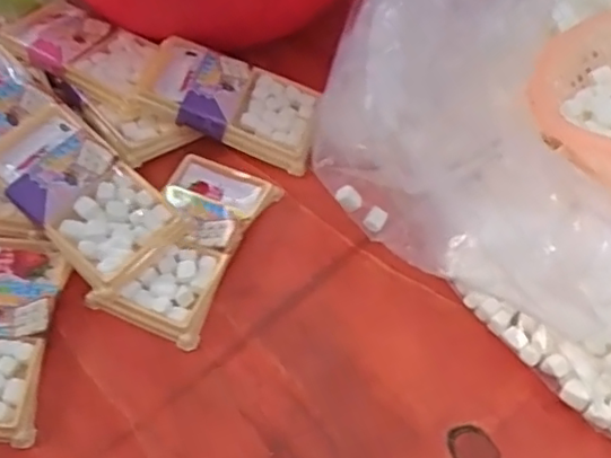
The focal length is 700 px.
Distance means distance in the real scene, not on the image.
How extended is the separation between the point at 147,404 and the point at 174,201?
0.445 ft

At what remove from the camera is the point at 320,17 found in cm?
55.7

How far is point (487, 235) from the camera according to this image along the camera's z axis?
43.0cm

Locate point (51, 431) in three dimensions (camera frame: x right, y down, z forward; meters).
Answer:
(-0.148, 0.118, 0.401)

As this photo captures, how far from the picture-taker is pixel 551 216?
0.409 metres

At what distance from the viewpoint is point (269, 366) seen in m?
0.426

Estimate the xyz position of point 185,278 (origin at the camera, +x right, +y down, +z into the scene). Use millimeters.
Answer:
(-77, 32, 447)

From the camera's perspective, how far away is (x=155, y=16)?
516mm

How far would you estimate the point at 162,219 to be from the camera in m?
0.452

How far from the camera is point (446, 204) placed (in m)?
0.460

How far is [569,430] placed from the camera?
16.42 inches

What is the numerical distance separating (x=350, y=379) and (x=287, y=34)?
288 millimetres

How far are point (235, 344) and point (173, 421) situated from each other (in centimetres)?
6.0

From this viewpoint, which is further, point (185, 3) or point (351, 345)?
point (185, 3)

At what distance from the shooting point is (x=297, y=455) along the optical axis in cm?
40.1

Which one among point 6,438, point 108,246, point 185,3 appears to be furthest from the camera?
point 185,3

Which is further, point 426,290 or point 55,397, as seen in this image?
point 426,290

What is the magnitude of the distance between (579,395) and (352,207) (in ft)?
0.577

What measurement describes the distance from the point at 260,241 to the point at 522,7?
232 millimetres

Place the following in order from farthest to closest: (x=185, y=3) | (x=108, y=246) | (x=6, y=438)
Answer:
(x=185, y=3) → (x=108, y=246) → (x=6, y=438)

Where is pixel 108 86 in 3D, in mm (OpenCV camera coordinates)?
(-143, -104, 506)

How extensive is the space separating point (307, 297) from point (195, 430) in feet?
0.357
